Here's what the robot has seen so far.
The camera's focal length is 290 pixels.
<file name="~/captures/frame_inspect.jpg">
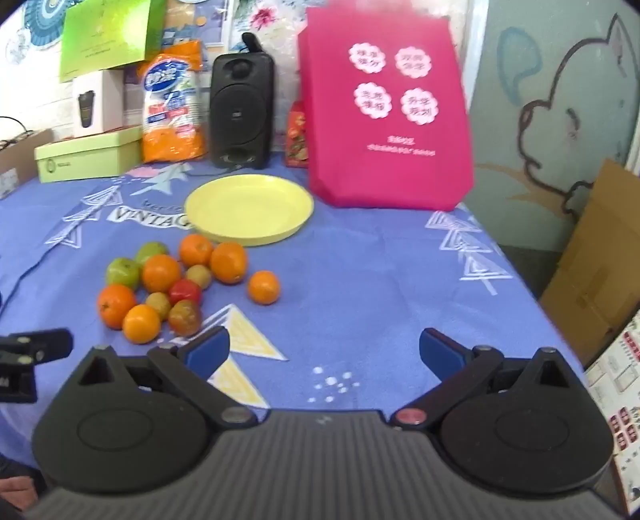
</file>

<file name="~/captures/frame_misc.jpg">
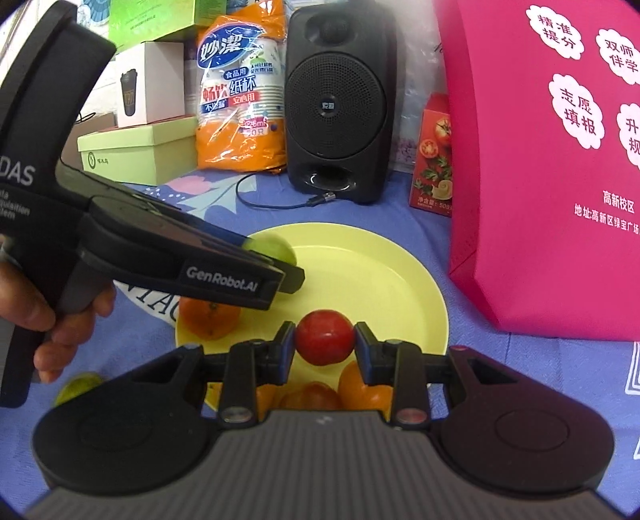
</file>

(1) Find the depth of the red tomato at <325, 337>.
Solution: 12 cm
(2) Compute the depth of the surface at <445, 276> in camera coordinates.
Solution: 24 cm
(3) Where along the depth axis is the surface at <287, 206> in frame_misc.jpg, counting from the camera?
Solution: 33 cm
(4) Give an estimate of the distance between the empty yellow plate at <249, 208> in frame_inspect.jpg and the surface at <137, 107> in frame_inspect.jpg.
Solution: 47 cm
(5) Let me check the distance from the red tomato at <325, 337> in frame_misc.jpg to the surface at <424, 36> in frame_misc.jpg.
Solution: 40 cm
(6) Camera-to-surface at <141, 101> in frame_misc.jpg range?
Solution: 38 cm
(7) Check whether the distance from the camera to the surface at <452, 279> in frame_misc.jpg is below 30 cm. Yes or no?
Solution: yes
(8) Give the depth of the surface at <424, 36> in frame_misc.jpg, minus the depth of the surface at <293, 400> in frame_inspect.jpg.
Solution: 11 cm
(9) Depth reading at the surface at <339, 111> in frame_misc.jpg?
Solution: 29 cm
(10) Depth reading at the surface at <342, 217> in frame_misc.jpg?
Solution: 31 cm
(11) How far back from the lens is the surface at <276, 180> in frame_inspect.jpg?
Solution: 48 cm
